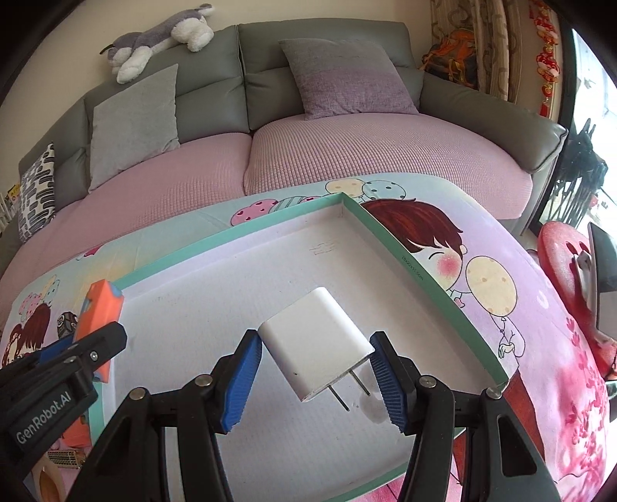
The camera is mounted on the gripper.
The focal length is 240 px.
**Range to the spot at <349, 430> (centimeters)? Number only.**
12.3

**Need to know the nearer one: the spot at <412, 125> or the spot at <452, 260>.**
spot at <452, 260>

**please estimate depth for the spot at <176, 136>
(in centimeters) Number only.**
59.9

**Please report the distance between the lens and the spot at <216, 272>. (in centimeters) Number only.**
22.0

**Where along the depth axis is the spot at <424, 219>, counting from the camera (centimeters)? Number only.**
23.9

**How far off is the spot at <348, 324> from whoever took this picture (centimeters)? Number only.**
10.7

